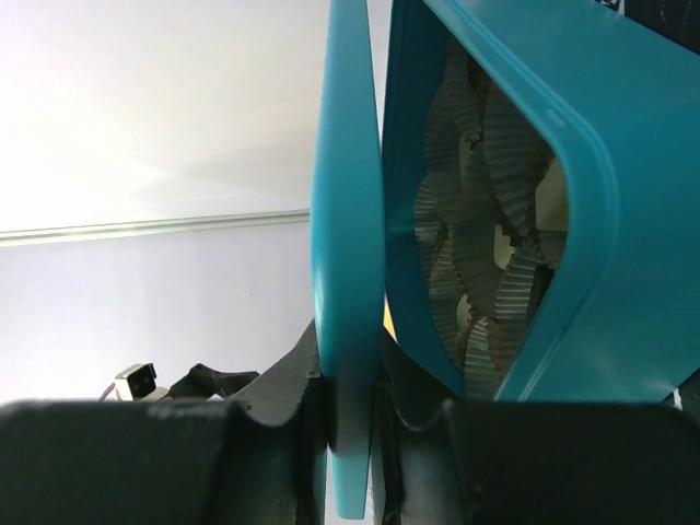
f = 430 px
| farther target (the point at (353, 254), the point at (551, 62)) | the point at (551, 62) |
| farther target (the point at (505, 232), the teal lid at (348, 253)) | the point at (505, 232) |
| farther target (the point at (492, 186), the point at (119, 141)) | the point at (119, 141) |
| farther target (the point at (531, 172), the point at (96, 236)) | the point at (96, 236) |
